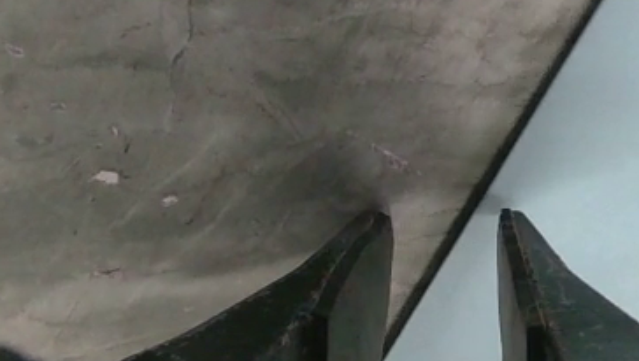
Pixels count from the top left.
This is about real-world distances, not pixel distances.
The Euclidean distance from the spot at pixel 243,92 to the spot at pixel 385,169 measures 3.4 centimeters.
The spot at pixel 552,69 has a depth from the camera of 13.8 centimeters.
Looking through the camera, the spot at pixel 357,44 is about 12.2 centimeters away.
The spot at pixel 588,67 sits 13.8 centimeters from the camera.
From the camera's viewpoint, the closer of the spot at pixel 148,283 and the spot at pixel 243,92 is the spot at pixel 243,92.
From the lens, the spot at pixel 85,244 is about 13.5 centimeters away.
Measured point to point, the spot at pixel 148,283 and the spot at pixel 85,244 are 1.5 centimeters apart.
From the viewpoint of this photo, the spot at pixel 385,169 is 14.3 centimeters away.
